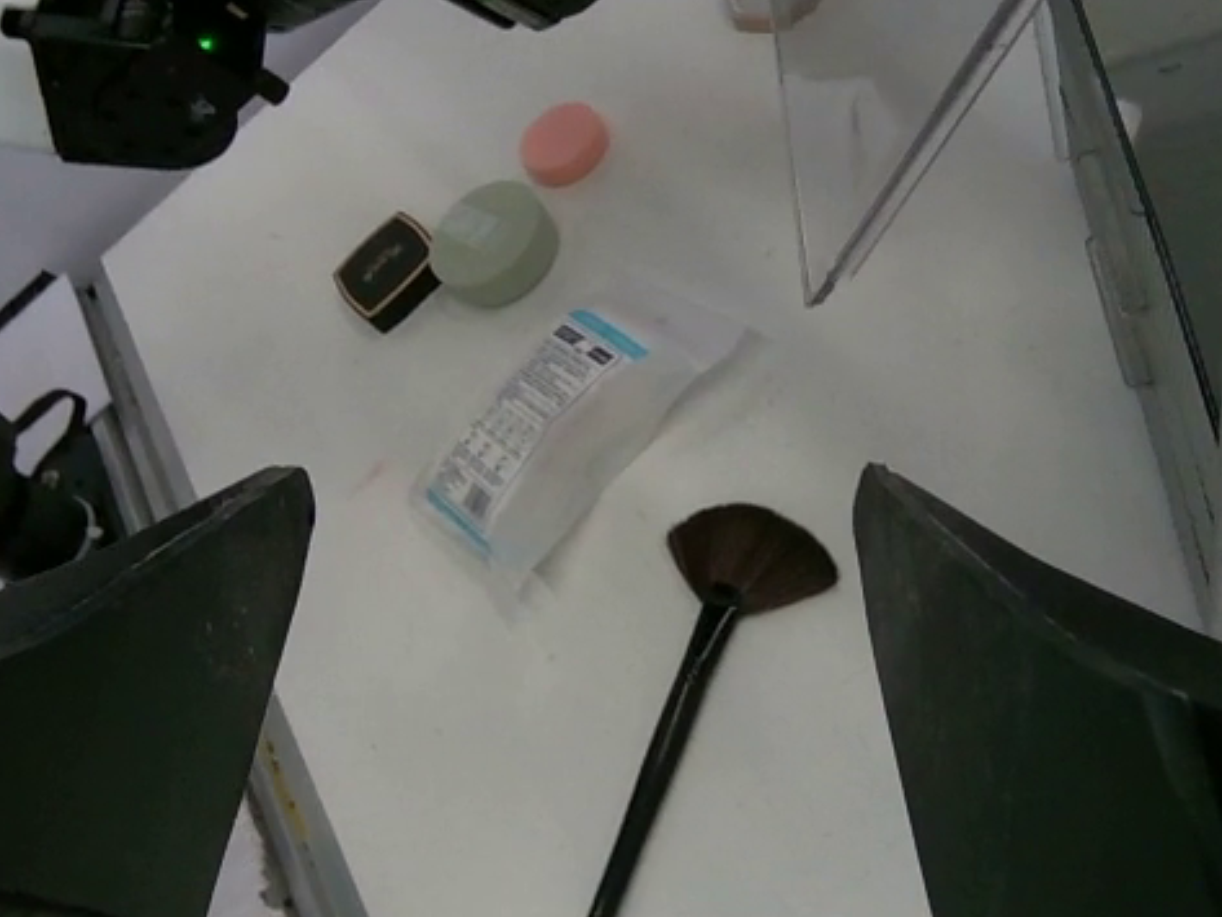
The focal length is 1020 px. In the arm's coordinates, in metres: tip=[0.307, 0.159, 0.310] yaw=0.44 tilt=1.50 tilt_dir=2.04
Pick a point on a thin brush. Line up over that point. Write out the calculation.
Thin brush: pixel (747, 559)
Where the gripper would land: (944, 842)
Offset right in the picture ≈ -0.065 m
Offset up in the picture ≈ 0.119 m
Picture right, in the arm's axes = (cos(yaw), sin(yaw)) = (cos(0.44), sin(0.44)) = (0.905, 0.426)
Picture up, in the arm's axes = (-sin(yaw), cos(yaw)) = (-0.426, 0.905)
Move = offset right * picture right + offset up * picture up = -0.065 * (0.905, 0.426) + 0.119 * (-0.426, 0.905) = (-0.110, 0.080) m
Goal = tip + move = (0.307, 0.159) + (-0.110, 0.080) = (0.197, 0.239) m
Distance to move = sqrt((-0.110)^2 + 0.080^2) = 0.136 m
Lined up to begin with (within 0.02 m)? 0.136 >= 0.02, so no
